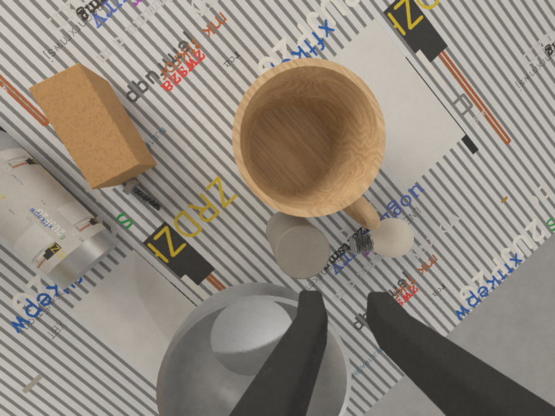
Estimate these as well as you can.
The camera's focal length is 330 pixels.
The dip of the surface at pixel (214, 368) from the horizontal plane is 47 deg.
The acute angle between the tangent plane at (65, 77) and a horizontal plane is 0 deg.
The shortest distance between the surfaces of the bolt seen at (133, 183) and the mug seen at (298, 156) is 0.081 m.
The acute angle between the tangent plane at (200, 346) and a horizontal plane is 49 deg.
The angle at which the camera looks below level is 80 deg.
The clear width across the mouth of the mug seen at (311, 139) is 0.089 m.
